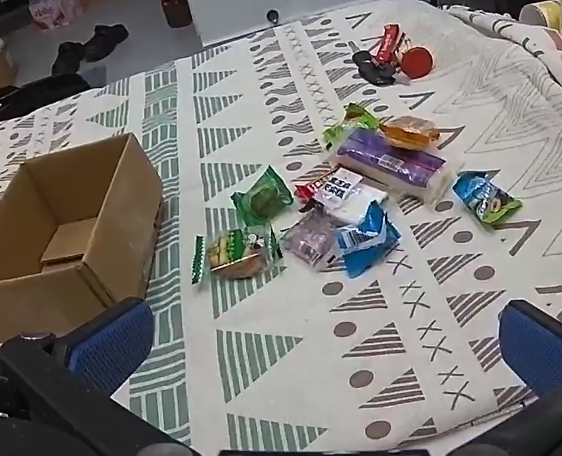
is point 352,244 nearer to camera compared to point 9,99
yes
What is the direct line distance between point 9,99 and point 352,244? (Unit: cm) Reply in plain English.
The segment joining point 9,99 and point 352,244 has a length of 138.1 cm.
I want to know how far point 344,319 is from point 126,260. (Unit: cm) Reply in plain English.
distance from point 344,319 to point 126,260 is roughly 19.9 cm
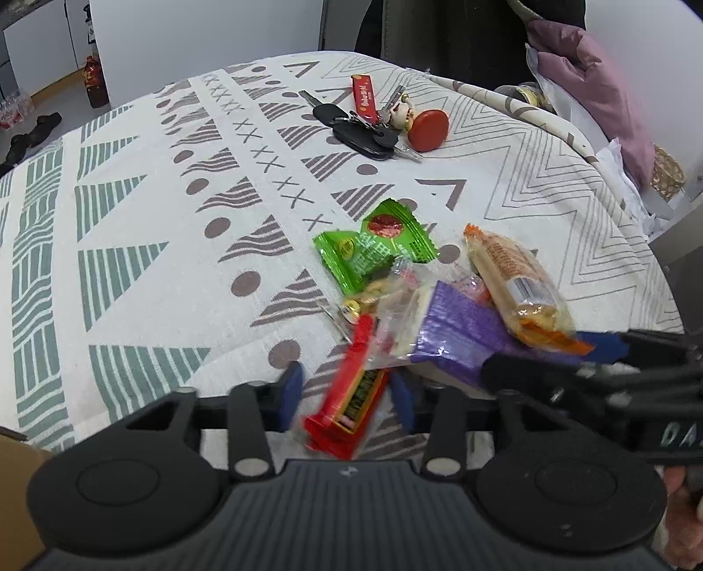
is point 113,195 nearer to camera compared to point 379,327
no
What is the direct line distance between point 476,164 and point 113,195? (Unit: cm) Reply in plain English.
The segment joining point 476,164 and point 113,195 has a length of 31.2 cm.
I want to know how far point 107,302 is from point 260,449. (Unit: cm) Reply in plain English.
distance from point 107,302 to point 260,449 is roughly 16.6 cm
